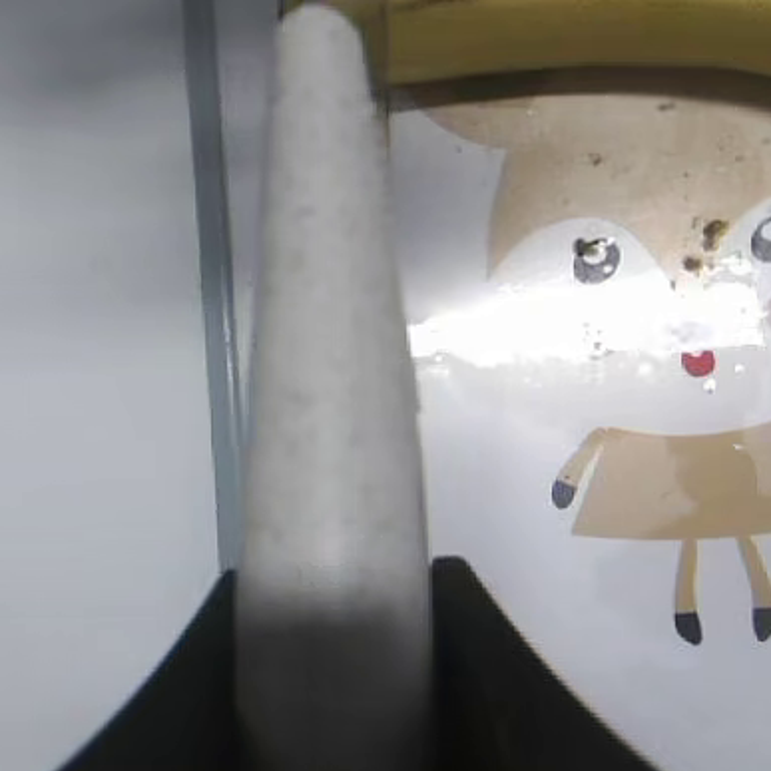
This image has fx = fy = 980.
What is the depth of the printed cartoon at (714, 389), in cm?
21.8
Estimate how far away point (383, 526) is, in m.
0.093
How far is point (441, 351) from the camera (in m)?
0.230
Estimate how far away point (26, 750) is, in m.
0.248
